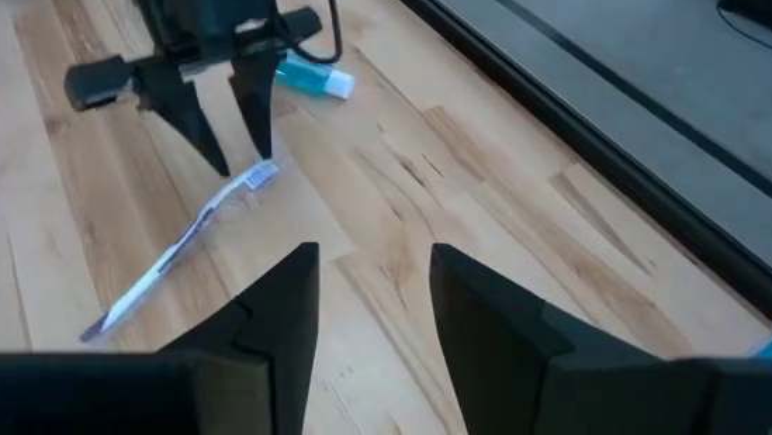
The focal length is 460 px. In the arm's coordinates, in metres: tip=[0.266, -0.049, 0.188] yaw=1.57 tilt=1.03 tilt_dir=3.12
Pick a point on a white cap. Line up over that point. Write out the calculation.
White cap: at (339, 85)
Spot straight below the gripper: (335, 431)
Offset right in the image ≈ 0.003 m
Offset up in the image ≈ 0.285 m
Image right, in the arm's axes = (cos(yaw), sin(yaw)) = (cos(1.57), sin(1.57)) = (0.001, 1.000)
Image up, in the arm's axes = (-sin(yaw), cos(yaw)) = (-1.000, 0.001)
Move = offset right × image right + offset up × image up = 0.003 × (0.001, 1.000) + 0.285 × (-1.000, 0.001) = (-0.285, 0.003) m
Goal = tip + move = (0.266, -0.049) + (-0.285, 0.003) = (-0.019, -0.046) m
Length of the move = √((-0.285)² + 0.003²) = 0.285 m
Lined up already (within 0.02 m)? 0.285 ≥ 0.02, so no
